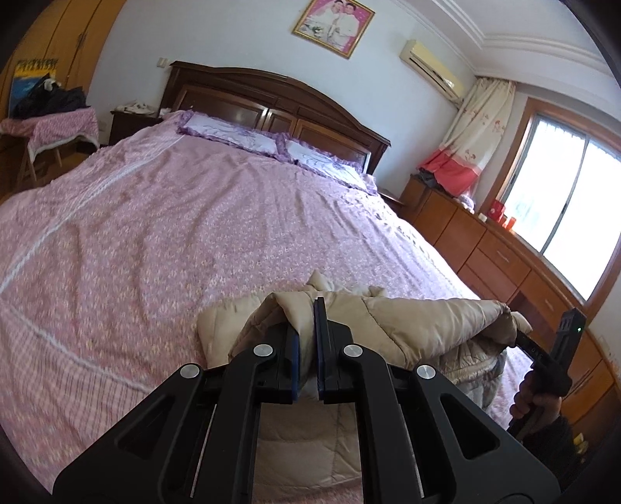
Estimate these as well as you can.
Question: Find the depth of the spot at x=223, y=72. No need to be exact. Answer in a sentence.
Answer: From the lens, the spot at x=223, y=72 is about 5 feet away.

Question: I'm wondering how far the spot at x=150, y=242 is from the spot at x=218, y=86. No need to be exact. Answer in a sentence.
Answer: Between the spot at x=218, y=86 and the spot at x=150, y=242, the distance is 6 feet.

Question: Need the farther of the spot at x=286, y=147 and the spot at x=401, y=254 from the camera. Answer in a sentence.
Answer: Comparing how far the spot at x=286, y=147 and the spot at x=401, y=254 are from the camera, the farther is the spot at x=286, y=147.

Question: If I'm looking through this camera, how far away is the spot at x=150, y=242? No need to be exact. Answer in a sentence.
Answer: The camera is separated from the spot at x=150, y=242 by 1 foot.

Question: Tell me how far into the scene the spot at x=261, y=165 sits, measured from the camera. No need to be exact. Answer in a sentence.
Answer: The camera sees the spot at x=261, y=165 at a depth of 4 feet.

